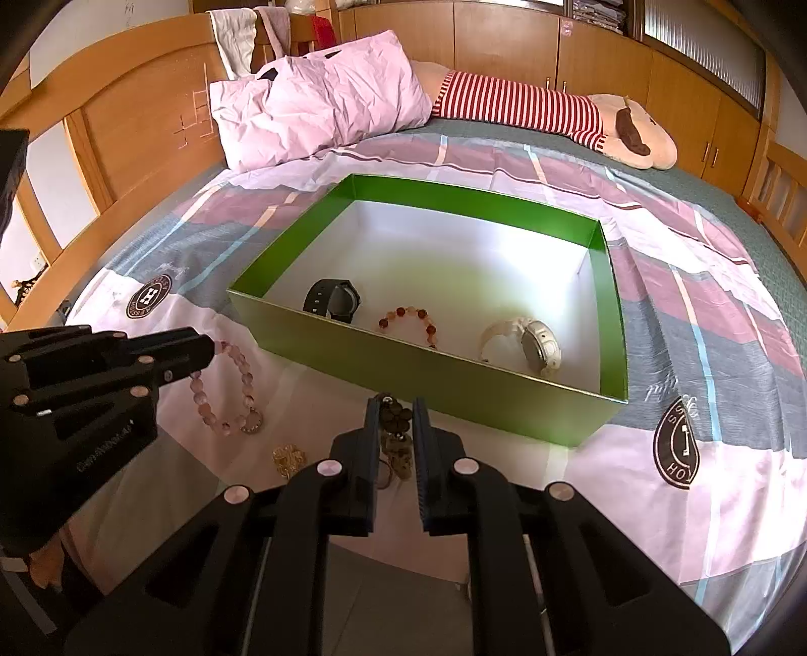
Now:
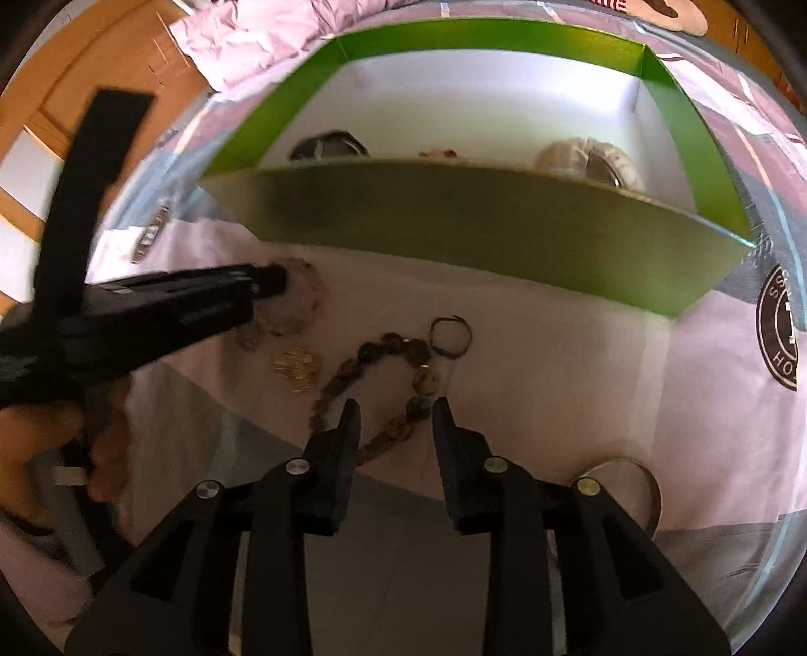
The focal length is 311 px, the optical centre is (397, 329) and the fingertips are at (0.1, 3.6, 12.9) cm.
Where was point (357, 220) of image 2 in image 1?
[346, 361]
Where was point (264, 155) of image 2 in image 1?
[276, 280]
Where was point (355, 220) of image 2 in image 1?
[345, 361]
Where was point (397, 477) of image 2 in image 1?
[359, 546]
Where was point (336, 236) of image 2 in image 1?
[326, 366]
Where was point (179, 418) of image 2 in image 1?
[168, 476]
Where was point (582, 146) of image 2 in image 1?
[521, 322]
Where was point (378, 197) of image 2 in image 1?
[368, 353]
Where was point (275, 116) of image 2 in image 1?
[292, 246]
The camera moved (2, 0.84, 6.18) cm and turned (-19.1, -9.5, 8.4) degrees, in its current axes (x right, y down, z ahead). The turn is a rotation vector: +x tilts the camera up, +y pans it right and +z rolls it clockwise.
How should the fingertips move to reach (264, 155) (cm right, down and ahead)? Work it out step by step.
Match in image 1: (276, 280)
Lens distortion: too large to triangulate
Depth by eye: about 18.3 cm
Right of the camera: about -9.6 cm
Down from the camera: about -12.5 cm
Offset = (right, down, depth) - fingertips = (-9.6, -12.5, 18.3) - (0.1, 3.6, 12.9) = (-9.7, -16.1, 5.4) cm
Between the fingers? no
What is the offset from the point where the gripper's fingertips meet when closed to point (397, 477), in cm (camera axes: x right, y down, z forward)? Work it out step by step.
Match in image 1: (359, 546)
Lens distortion: too large to triangulate
Depth by eye: about 12.9 cm
Right of the camera: about 0.0 cm
Down from the camera: about 6.7 cm
Offset = (right, down, depth) - fingertips = (0.0, 6.7, 12.9) - (0.1, 3.6, 12.9) = (-0.1, 3.1, 0.0) cm
Between the fingers? no
